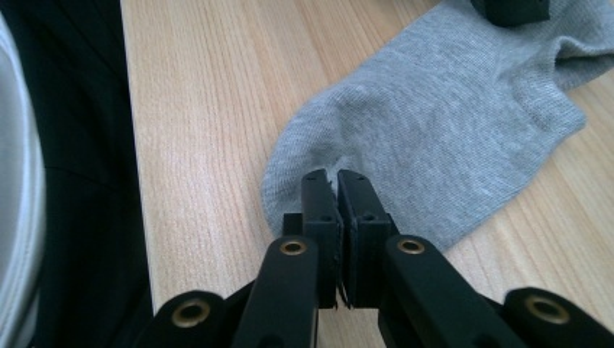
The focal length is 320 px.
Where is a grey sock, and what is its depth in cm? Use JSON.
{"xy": [448, 118], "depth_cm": 11.1}
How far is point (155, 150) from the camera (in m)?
0.12
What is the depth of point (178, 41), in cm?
14.5
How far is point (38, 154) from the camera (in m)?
0.15
